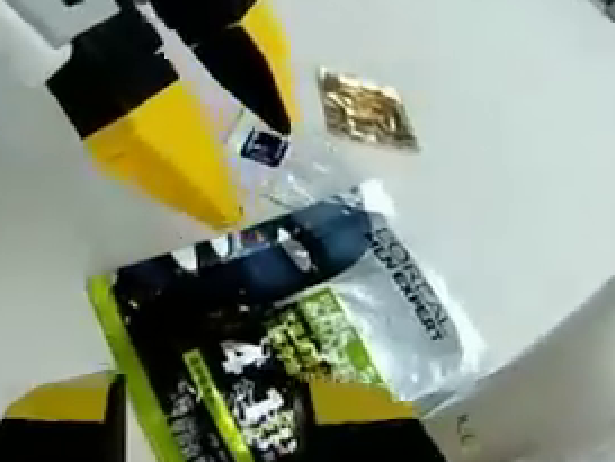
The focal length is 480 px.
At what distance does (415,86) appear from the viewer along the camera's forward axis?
34.7 cm

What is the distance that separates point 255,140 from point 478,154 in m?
0.164

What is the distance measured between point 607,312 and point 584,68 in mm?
576

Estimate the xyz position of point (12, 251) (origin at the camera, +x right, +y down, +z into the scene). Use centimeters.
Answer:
(-12.5, 1.2, 17.7)

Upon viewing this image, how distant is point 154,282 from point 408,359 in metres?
0.117

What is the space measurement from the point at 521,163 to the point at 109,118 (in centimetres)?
31.4

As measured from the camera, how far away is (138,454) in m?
0.153

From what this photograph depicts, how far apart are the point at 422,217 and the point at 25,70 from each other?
0.815 feet

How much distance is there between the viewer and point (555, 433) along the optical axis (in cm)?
9.9

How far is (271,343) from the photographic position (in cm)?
19.2

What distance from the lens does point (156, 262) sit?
19.7 cm

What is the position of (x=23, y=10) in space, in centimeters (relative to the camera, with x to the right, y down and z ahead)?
(-6.2, -4.8, 8.4)

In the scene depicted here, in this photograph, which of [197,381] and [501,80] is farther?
[501,80]

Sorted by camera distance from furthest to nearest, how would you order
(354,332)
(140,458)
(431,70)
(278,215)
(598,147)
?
(598,147), (431,70), (278,215), (354,332), (140,458)

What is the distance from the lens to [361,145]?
287 mm

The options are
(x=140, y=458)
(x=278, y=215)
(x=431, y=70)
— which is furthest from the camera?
(x=431, y=70)

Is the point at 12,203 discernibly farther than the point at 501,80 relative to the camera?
No

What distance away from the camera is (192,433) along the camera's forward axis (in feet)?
0.534

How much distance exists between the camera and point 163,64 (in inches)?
4.30

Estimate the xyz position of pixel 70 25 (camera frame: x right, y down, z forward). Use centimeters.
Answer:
(-5.2, -4.6, 9.1)

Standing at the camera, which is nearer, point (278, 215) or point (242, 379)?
point (242, 379)

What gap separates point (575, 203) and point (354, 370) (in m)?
0.244

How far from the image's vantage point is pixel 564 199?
1.078 ft
